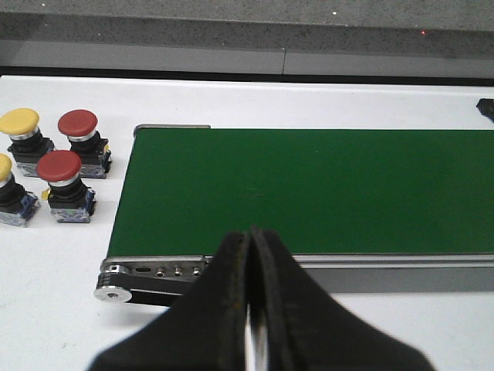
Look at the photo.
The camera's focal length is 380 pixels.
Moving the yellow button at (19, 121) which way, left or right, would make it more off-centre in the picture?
left
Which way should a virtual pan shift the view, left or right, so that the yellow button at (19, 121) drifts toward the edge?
right
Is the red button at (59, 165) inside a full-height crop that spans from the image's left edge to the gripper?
yes
